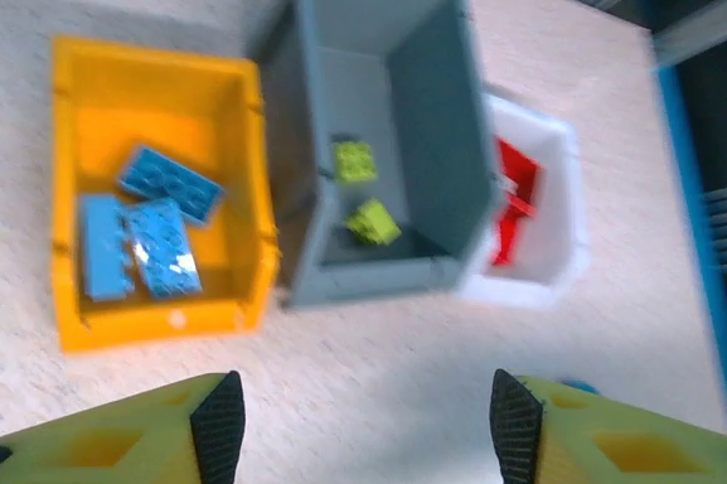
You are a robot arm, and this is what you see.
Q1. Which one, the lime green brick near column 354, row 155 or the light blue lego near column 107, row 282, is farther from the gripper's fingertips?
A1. the lime green brick

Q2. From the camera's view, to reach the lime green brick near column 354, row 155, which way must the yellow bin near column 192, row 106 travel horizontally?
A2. right

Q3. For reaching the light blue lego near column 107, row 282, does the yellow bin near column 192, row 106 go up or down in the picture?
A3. down

